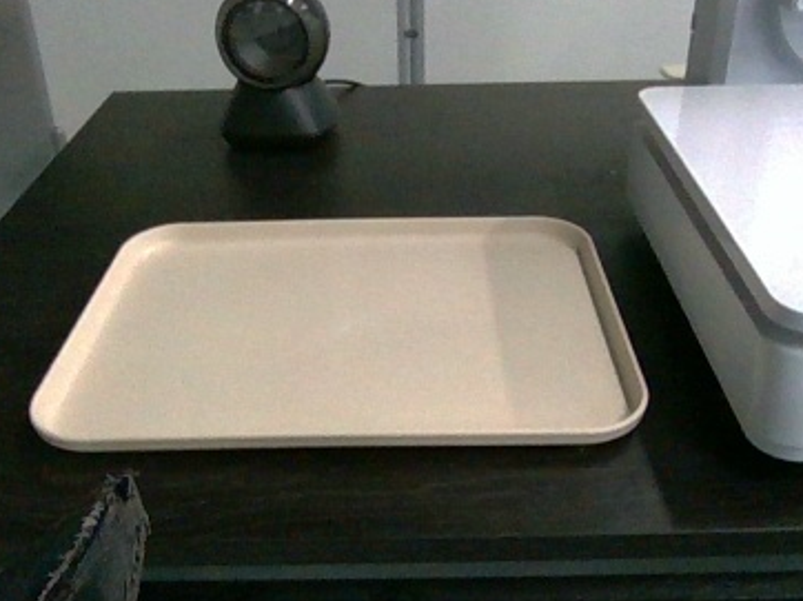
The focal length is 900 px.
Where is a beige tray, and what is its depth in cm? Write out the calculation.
Location: (267, 333)
Opposite edges: (70, 338), (623, 329)
Size in pixels = √((623 - 70)² + (338 - 329)²) = 553 px
True size ≈ 30.1 cm
Depth = focal length · true size / size in pixels = 900 · 30.1 / 553 = 49.0 cm
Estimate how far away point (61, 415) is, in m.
0.444
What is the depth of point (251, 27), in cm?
71.6
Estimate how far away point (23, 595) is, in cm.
8.0
